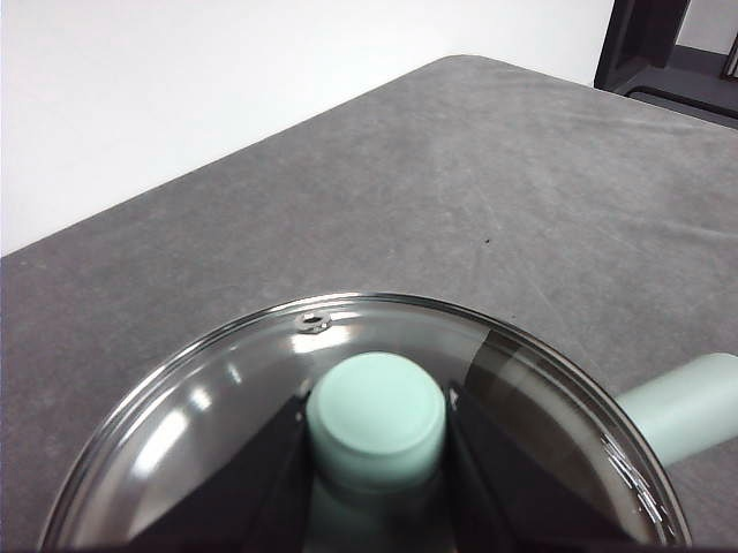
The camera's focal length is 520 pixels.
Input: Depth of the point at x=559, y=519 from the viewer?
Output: 7.0 cm.
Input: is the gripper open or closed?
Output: i can't clearly make out the gripper here, so i can't tell.
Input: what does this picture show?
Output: it shows a close-up of a round glass lid with a metal rim and a mint-green knob, over a grey surface.
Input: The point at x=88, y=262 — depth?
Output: 43.2 cm.
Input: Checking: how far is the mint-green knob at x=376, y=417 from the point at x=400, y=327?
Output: 8.7 cm.
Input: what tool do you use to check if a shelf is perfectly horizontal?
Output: a spirit level
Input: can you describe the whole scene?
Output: a see-through lid with a shiny metal rim and a pale green knob fills the lower part of the view, with a pale green handle-like piece sticking out to the right. behind it is a plain grey surface with a white area beyond. something dark is partly visible in the top right corner.
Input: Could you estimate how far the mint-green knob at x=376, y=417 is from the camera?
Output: 10.7 cm.
